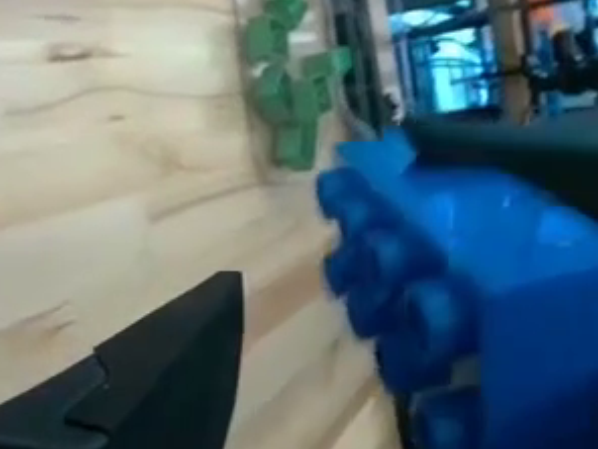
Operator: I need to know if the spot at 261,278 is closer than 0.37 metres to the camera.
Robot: Nope
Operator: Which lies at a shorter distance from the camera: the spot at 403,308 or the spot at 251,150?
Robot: The spot at 403,308
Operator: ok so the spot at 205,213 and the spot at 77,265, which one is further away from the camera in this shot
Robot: The spot at 205,213
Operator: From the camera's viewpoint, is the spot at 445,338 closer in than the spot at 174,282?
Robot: Yep
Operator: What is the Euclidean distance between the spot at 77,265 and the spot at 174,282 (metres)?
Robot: 0.078 metres
